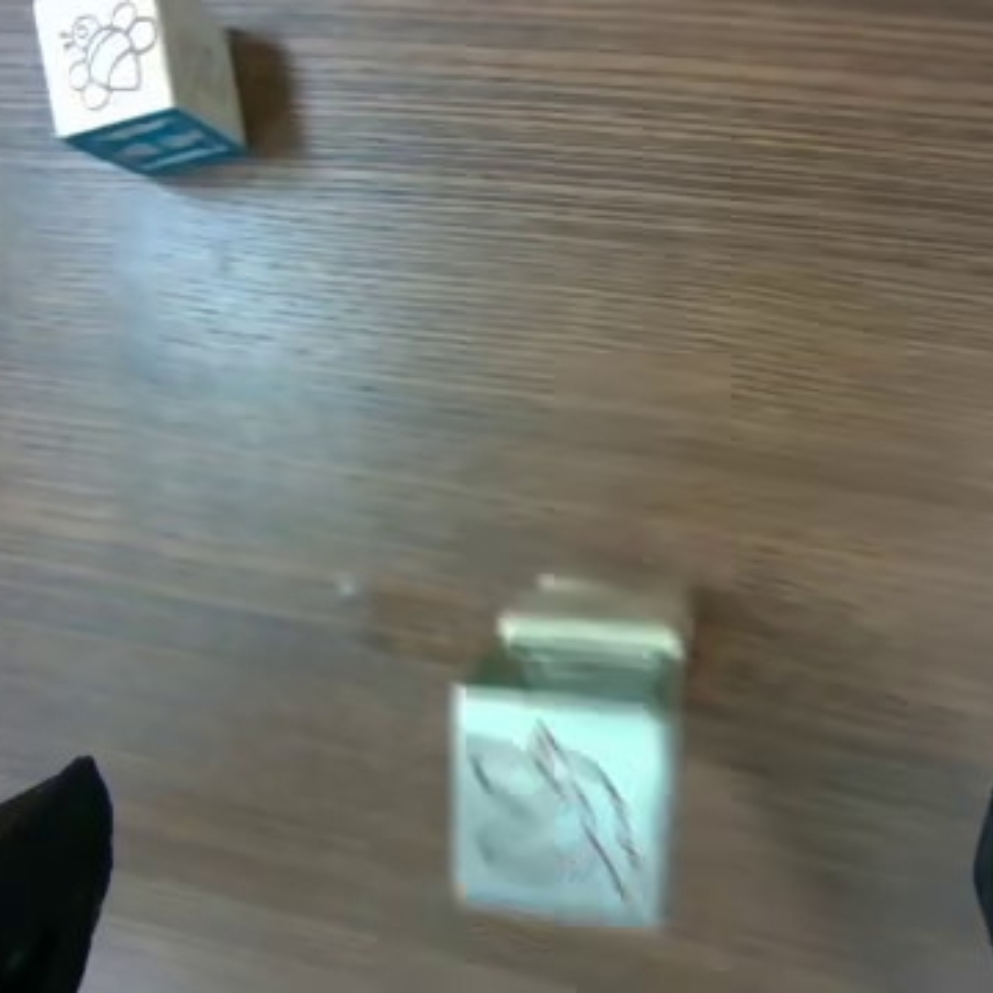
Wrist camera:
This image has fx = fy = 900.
1. To correct an aim that landed on the tower when the lone blue-marked cube at (144, 81) was the target, which way in the image should it move, left or right?
Left.
2. Tapping the tower on its right side as the camera sees it: will that move the tower away from the lone blue-marked cube at (144, 81)?
No.
3. In a y-up frame laid over the photo, is the y component of the offset vector from the tower toward the lone blue-marked cube at (144, 81) negative or positive?
Positive.
4. A helper must lay a rope straight from the camera to one object. Which requires the longest rope, the tower or the lone blue-marked cube at (144, 81)?
The lone blue-marked cube.
